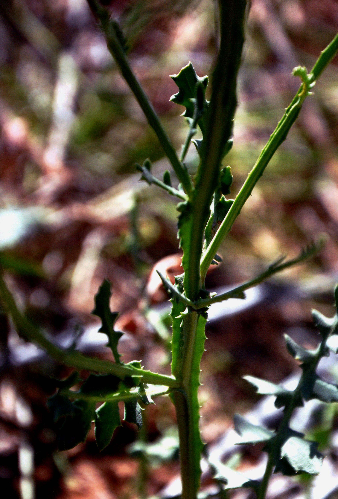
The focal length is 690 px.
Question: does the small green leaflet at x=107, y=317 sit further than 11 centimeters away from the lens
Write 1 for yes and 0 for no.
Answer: 1

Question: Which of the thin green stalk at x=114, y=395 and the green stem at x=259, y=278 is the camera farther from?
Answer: the thin green stalk

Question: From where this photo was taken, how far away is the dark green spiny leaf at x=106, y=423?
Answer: 22.4 centimeters

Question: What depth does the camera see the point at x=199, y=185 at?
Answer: 19.2 centimeters

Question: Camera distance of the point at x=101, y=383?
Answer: 21.6 centimeters

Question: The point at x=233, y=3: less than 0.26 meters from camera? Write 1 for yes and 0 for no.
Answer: 1

